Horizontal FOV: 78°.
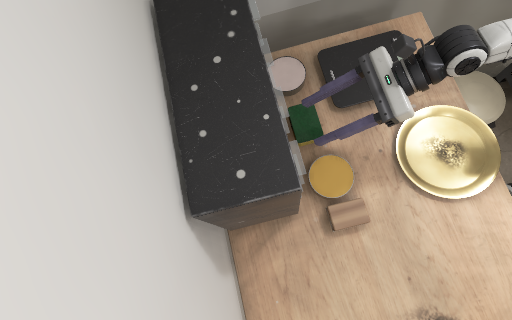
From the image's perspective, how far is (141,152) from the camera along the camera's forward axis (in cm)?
35.3

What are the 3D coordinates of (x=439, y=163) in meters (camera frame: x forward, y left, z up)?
(0.715, -0.414, -0.008)

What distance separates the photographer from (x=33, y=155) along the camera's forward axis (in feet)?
0.62

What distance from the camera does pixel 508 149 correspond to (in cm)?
156.0

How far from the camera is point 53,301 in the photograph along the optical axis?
0.573 feet

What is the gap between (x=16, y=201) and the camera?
0.17 metres

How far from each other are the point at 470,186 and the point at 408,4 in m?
0.59

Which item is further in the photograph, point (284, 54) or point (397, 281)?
point (284, 54)

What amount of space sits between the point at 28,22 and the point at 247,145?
29.1 centimetres

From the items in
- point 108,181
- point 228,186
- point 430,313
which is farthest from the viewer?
point 430,313

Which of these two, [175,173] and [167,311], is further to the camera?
[175,173]

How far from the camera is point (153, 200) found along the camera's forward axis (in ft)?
1.15

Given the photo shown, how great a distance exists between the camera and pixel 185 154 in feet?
1.53

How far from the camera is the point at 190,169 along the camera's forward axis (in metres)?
0.46

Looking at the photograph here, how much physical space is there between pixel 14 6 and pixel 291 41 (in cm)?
86.7

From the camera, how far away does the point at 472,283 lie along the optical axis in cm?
64.3

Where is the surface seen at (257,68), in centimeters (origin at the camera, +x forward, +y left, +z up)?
(49.2, -0.2, 14.2)

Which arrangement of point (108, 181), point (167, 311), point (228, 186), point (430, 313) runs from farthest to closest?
point (430, 313) > point (228, 186) > point (167, 311) > point (108, 181)

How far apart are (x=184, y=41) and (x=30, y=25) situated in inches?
12.71

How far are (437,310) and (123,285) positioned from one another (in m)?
0.64

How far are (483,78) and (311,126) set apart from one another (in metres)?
0.99

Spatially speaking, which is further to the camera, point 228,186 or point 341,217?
point 341,217

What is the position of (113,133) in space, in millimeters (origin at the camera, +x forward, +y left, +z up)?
(298, 134, 25)
